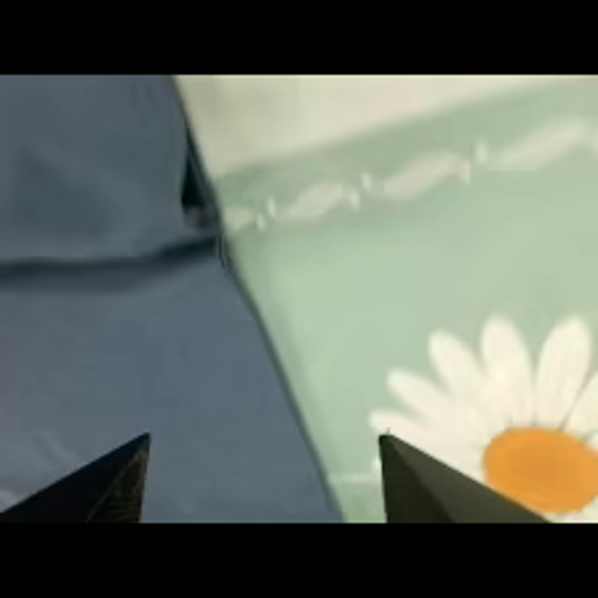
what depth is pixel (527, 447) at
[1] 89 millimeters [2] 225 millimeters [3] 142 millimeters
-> [2] 225 millimeters
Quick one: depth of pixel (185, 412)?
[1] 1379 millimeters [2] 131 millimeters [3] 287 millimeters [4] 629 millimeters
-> [3] 287 millimeters
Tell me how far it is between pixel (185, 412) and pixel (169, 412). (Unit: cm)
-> 0.9 centimeters
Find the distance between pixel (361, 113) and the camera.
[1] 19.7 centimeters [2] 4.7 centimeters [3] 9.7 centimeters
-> [1] 19.7 centimeters
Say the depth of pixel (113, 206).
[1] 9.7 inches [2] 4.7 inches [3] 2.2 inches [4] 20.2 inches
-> [1] 9.7 inches
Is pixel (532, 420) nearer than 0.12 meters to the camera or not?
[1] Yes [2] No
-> [2] No
